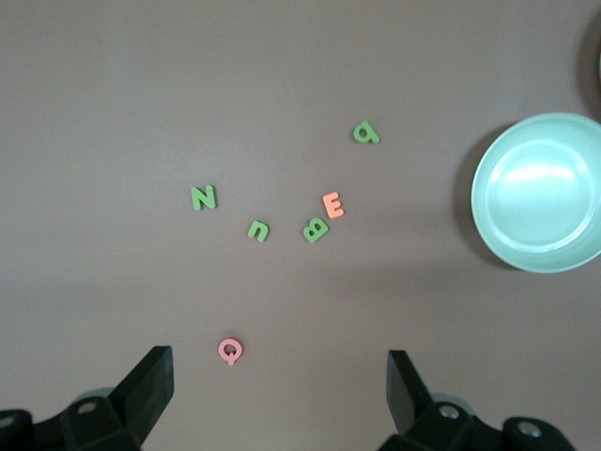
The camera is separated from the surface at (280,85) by 47.8 centimetres.
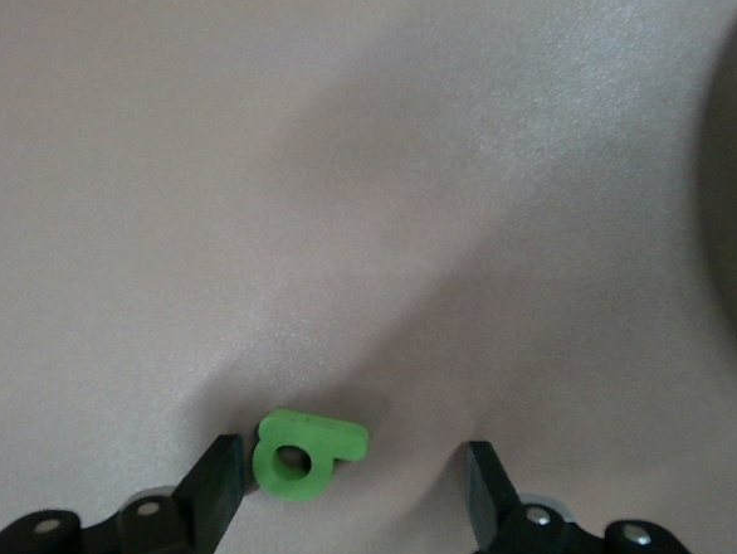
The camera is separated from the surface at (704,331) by 14.5 centimetres.
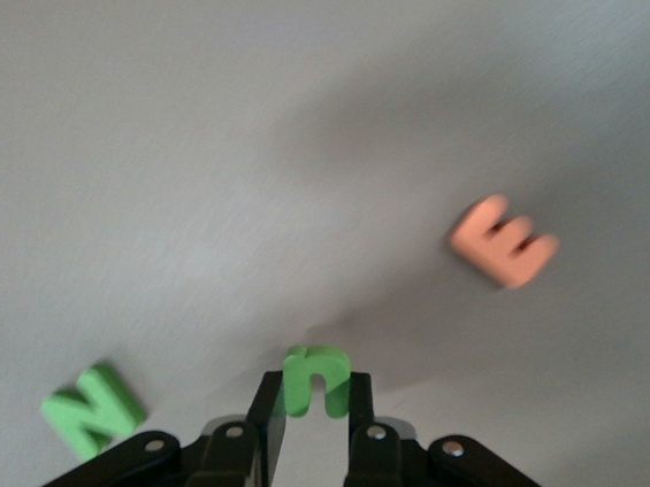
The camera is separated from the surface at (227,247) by 17.4 centimetres.
